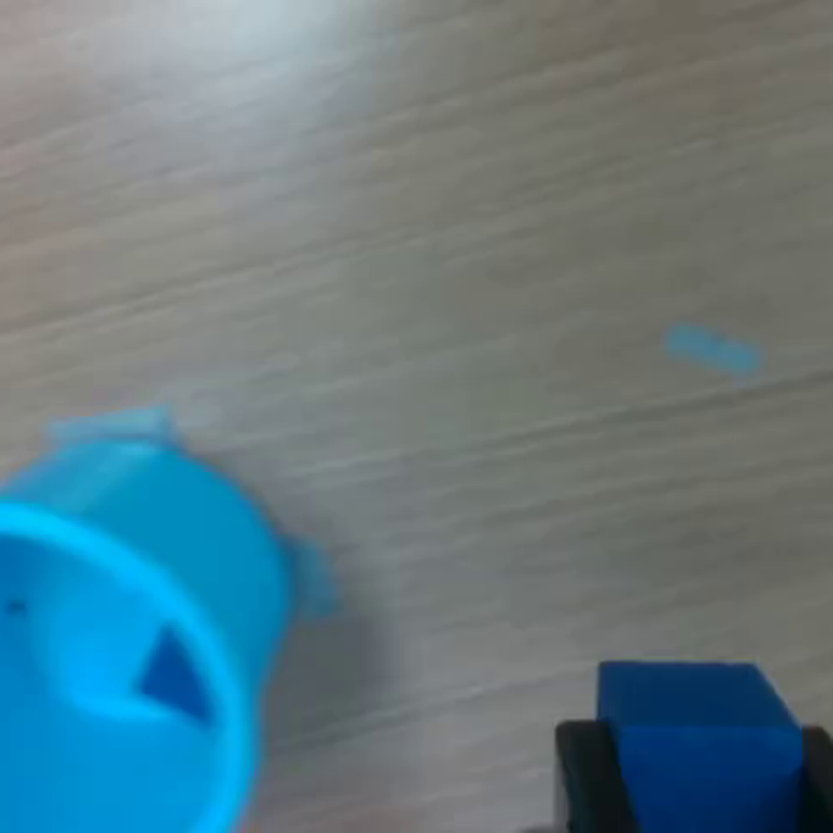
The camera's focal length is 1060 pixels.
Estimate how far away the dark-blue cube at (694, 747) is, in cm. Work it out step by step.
Actual size ≈ 2.4 cm
Edges: (616, 747), (802, 747)
Apparent size = 802 - 616 = 186 px
Distance = focal length * actual size / apparent size = 1060 * 2.4 / 186 = 13.7 cm
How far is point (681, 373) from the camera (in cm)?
27.1
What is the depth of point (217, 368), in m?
0.28
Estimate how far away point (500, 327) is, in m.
0.27
